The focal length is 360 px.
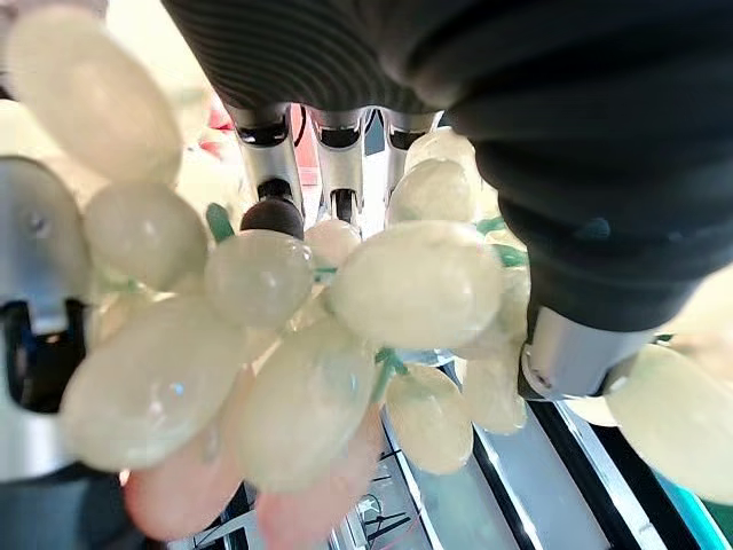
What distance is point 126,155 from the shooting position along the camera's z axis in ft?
0.286

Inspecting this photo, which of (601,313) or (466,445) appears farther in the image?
(466,445)

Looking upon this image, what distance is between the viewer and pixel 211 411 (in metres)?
0.079

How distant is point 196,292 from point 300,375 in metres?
0.033

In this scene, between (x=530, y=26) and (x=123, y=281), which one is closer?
(x=530, y=26)

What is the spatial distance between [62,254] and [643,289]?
11.1 centimetres

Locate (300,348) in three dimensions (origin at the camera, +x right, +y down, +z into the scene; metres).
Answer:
(-0.017, 0.012, 0.084)

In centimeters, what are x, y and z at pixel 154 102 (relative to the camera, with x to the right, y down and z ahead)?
(-5.4, -4.8, 8.9)

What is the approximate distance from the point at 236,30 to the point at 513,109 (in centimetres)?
5.3

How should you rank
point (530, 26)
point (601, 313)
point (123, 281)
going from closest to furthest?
1. point (530, 26)
2. point (601, 313)
3. point (123, 281)

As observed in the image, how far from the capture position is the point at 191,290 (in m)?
0.088

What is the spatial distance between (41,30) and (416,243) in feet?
0.309

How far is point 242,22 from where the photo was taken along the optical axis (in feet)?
0.210

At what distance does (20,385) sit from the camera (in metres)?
0.069

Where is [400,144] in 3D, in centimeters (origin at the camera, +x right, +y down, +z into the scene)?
(1.0, -5.5, 12.9)

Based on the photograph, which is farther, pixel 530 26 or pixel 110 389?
pixel 110 389

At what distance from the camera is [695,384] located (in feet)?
0.252

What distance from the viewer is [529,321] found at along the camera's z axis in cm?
7.8

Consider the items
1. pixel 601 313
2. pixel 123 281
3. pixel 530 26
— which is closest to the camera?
pixel 530 26

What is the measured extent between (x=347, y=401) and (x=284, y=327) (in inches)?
0.91

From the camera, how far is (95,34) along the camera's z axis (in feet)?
0.267

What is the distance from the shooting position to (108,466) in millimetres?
70
